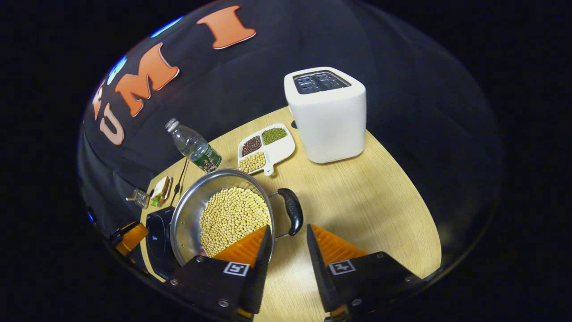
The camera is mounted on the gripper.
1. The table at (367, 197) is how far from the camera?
210 mm.
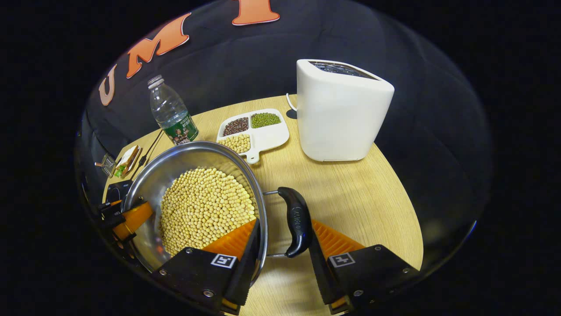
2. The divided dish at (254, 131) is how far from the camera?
280 mm.
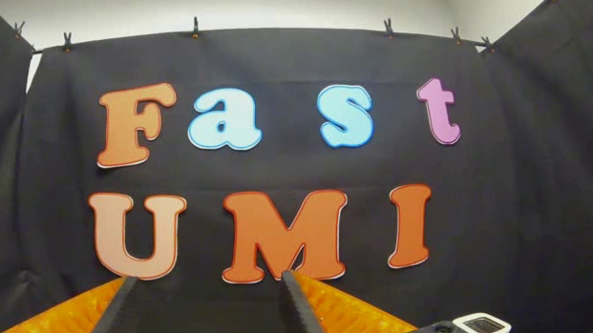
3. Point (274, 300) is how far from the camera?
790 mm.
